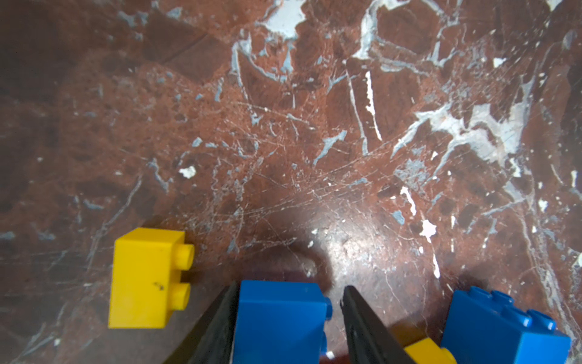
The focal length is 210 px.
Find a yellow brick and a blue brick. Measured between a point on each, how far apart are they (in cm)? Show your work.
Yellow brick: at (152, 254), depth ≈ 7.6 cm
Blue brick: at (283, 312), depth ≈ 8.1 cm
Difference across the image ≈ 5.4 cm
Depth difference = 8.1 - 7.6 = 0.5 cm
Total distance = sqrt(difference across the image^2 + depth difference^2) = sqrt(5.4^2 + 0.5^2) = 5.4 cm
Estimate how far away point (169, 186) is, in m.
0.089
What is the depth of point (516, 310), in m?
0.100
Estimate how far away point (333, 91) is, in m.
0.099
